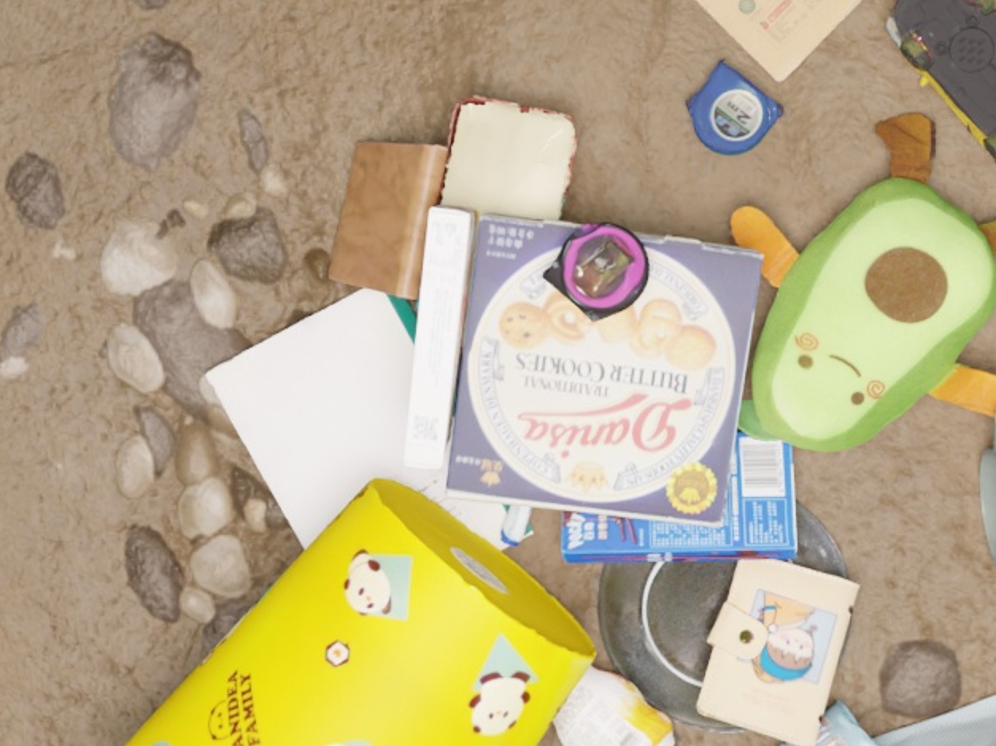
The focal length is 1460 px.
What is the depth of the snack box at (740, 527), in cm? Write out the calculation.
Edge pixels: (563, 515), (795, 509)
Real span ≈ 15.7 cm
Apparent span = √((795 − 563)² + (515 − 509)²) = 232 px
Depth = focal length × real span / apparent span = 1460 × 15.7 / 232 = 98.8 cm
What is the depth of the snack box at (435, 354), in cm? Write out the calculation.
Edge pixels: (453, 207), (420, 471)
Real span ≈ 16.5 cm
Apparent span = √((453 − 420)² + (471 − 207)²) = 266 px
Depth = focal length × real span / apparent span = 1460 × 16.5 / 266 = 90.6 cm
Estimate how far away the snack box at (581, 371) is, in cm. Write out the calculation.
Edge pixels: (611, 224), (575, 509)
Real span ≈ 18.4 cm
Apparent span = √((611 − 575)² + (509 − 224)²) = 287 px
Depth = focal length × real span / apparent span = 1460 × 18.4 / 287 = 93.6 cm
